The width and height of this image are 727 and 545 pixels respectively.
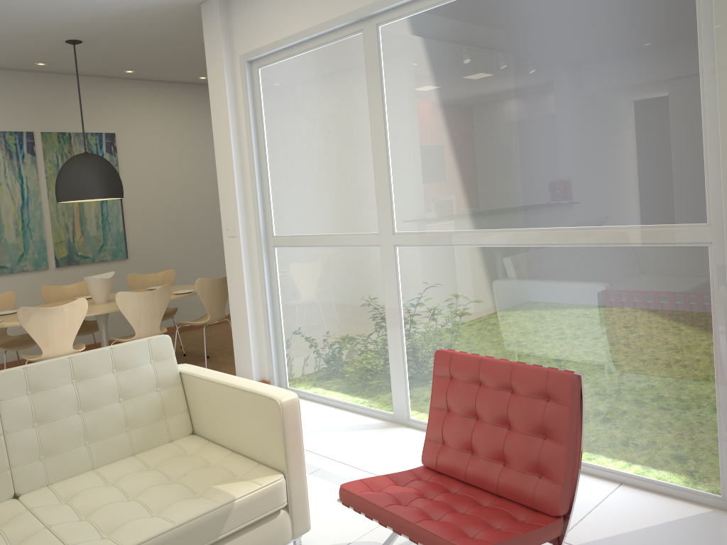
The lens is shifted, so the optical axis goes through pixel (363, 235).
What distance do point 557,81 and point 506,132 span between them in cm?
38

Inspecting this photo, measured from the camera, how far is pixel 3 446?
8.19ft

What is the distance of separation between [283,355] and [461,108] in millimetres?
2518

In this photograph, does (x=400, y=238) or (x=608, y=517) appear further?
(x=400, y=238)

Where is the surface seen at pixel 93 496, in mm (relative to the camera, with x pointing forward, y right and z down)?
(2431, -1045, 1010)

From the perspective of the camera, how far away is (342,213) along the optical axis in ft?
14.4

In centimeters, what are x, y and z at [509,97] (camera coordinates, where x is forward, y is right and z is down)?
(335, 78, -74)

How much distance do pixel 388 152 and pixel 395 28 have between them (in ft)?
2.48

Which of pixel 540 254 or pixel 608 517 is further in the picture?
pixel 540 254

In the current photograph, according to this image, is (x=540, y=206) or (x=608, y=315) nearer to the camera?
(x=608, y=315)

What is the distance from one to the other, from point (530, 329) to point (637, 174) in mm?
997

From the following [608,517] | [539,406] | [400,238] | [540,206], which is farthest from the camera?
[400,238]

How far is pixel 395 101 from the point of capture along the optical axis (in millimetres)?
3927

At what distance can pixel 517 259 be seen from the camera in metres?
3.42

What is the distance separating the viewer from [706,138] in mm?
2694

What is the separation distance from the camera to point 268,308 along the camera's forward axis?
501 centimetres

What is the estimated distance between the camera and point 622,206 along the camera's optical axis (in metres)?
2.98

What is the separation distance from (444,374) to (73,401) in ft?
5.27

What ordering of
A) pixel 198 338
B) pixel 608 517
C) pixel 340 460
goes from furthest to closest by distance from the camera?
pixel 198 338 → pixel 340 460 → pixel 608 517

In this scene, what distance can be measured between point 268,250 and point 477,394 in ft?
9.12

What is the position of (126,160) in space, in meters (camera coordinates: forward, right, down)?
(7.58, -2.86, -0.91)

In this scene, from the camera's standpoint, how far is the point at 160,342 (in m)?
3.04

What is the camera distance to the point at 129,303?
5.33 meters
